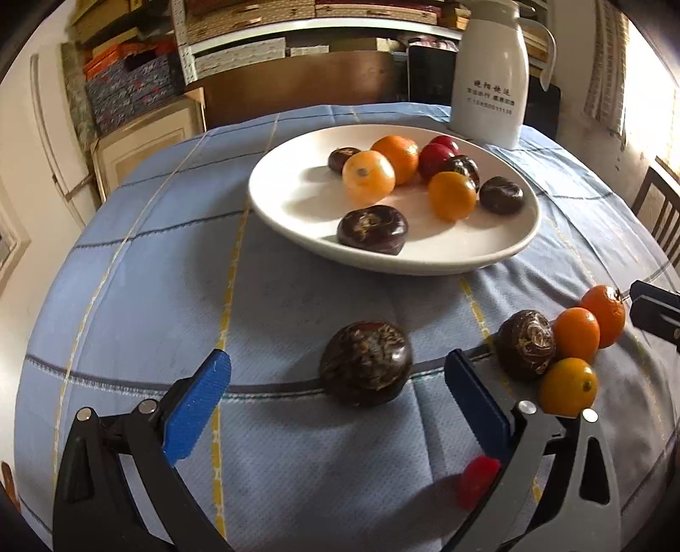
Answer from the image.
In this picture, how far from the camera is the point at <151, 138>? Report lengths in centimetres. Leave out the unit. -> 79.7
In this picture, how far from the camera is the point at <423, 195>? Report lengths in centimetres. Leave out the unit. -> 21.9
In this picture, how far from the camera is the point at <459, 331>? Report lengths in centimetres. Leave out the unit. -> 13.9
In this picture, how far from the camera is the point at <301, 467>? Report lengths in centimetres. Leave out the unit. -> 9.7
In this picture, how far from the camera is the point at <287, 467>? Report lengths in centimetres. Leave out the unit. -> 9.7
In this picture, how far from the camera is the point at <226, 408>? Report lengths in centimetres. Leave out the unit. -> 11.7
